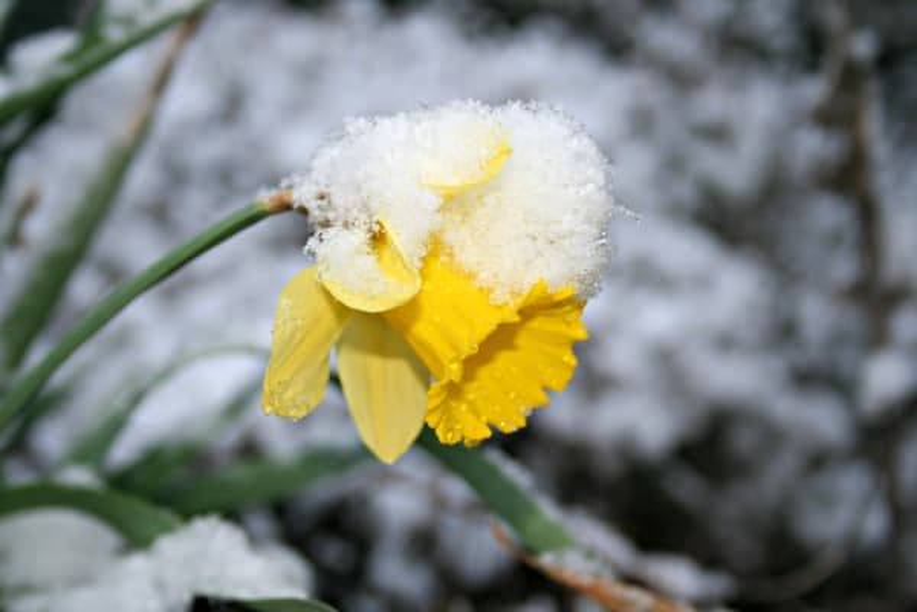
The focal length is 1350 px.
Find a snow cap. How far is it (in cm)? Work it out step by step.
Position in the image: (462, 196)
Edge pixels: (291, 187), (612, 202)
Apparent size = √((612 - 291)² + (202 - 187)²) = 321 px
Actual size ≈ 6.0 cm
Depth = focal length × actual size / apparent size = 1350 × 6.0 / 321 = 25.2 cm
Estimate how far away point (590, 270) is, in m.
0.254
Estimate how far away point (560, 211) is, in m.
0.252
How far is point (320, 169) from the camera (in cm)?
25.7
